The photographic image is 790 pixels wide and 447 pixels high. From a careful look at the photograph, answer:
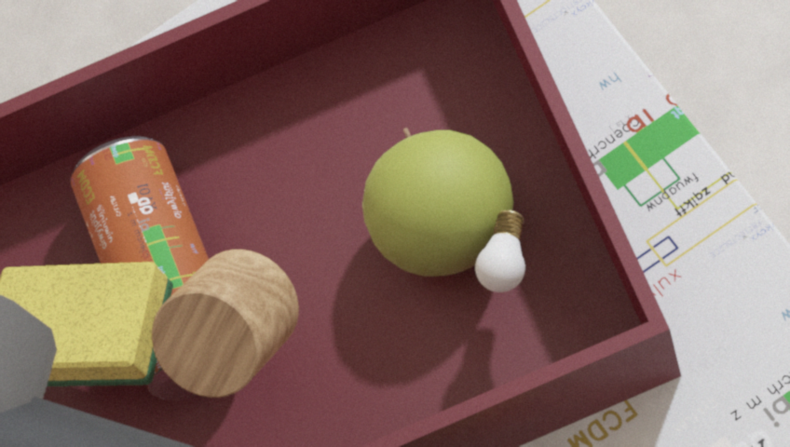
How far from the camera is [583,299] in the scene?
1501mm

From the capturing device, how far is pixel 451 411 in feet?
4.64

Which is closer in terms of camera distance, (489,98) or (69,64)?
(489,98)

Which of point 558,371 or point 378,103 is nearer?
point 558,371

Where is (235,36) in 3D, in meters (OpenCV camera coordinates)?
(-0.084, -0.098, 1.533)

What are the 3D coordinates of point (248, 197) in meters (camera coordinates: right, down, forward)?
(-0.078, -0.014, 1.553)

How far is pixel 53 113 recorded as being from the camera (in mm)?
1531

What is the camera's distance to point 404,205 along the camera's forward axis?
1458mm

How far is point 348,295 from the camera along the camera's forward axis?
4.999 ft

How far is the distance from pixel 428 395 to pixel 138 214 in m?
0.18

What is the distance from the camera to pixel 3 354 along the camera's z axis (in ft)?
2.59

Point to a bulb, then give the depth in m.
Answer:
[502,254], 1.444 m

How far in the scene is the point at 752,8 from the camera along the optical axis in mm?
2526

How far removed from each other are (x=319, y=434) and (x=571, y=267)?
0.16 meters

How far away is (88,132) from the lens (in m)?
1.56

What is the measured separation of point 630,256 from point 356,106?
20.6cm

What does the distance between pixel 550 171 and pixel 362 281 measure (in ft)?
0.37
